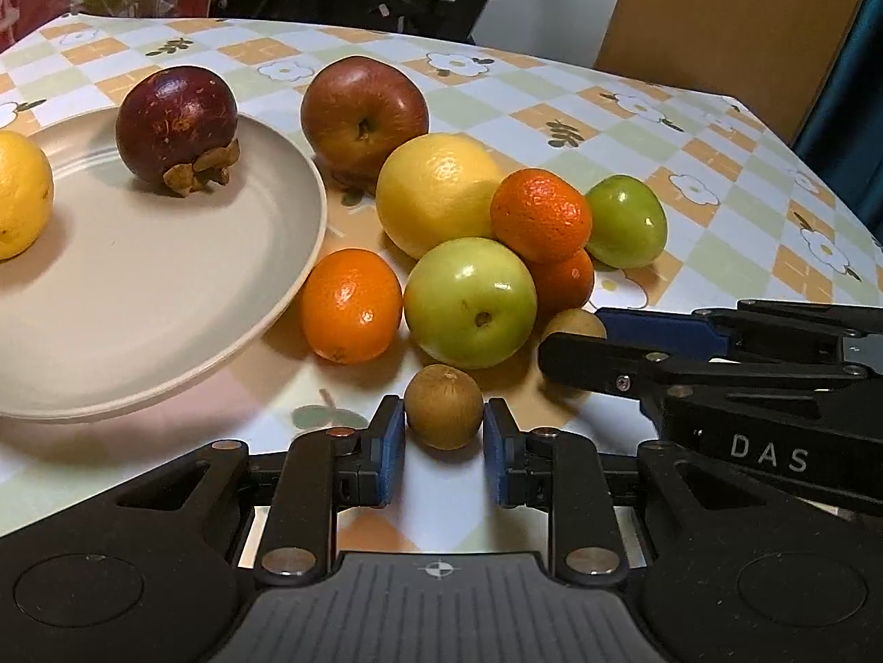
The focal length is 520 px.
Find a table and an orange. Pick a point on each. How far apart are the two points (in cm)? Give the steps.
Table: at (748, 150), depth ~ 45.6 cm
Orange: at (352, 305), depth ~ 16.7 cm
Difference in the image plane ~ 38.1 cm
Depth difference = 45.6 - 16.7 = 28.9 cm
Distance = sqrt(difference in the image plane**2 + depth difference**2) = sqrt(38.1**2 + 28.9**2) = 47.8 cm
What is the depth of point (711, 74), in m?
0.596
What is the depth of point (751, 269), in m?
0.291
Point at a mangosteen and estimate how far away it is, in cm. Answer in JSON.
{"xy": [176, 133], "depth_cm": 19.5}
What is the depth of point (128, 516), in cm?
6.3
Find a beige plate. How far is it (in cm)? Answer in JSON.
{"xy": [106, 345], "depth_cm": 16.0}
